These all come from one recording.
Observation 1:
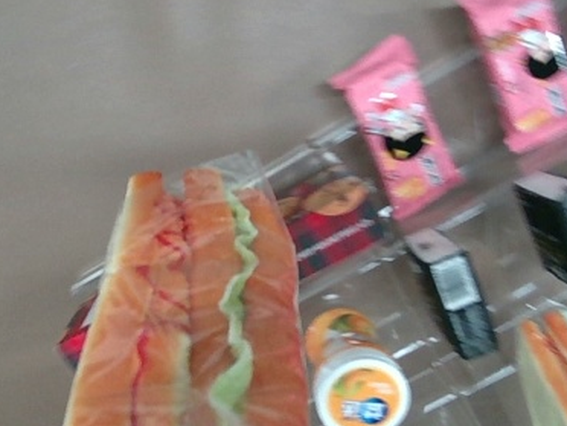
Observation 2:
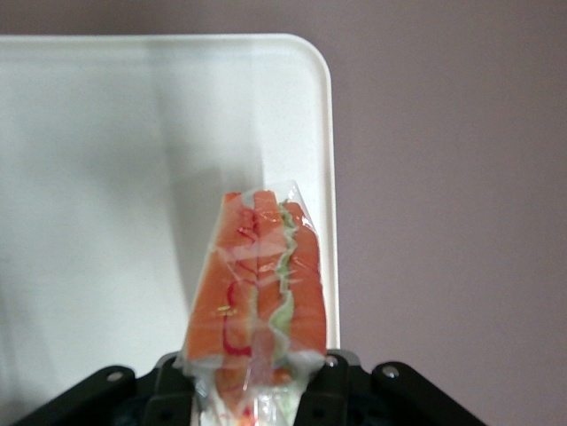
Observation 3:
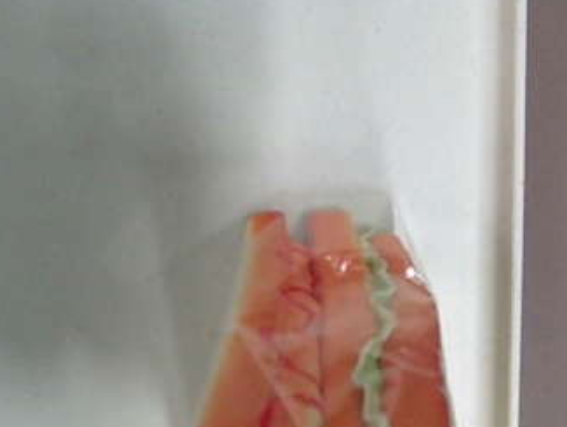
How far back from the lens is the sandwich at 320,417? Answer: Close to 13.6 cm.
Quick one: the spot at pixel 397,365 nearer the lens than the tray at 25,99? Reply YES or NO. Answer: YES
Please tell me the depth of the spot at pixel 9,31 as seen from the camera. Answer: The spot at pixel 9,31 sits about 19.5 cm away.
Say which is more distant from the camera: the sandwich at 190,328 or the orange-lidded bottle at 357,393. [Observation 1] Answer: The orange-lidded bottle, by depth.
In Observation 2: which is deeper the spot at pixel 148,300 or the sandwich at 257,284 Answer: I think the spot at pixel 148,300.
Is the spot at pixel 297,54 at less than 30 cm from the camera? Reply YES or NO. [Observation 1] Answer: NO
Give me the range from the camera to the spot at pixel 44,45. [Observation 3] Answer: It's roughly 19.6 cm from the lens.
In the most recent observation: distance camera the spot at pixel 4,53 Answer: It's about 19.6 cm away.
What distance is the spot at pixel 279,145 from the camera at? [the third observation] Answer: I'd say 19.9 cm.
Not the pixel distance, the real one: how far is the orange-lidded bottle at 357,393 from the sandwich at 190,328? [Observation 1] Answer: 23.2 cm
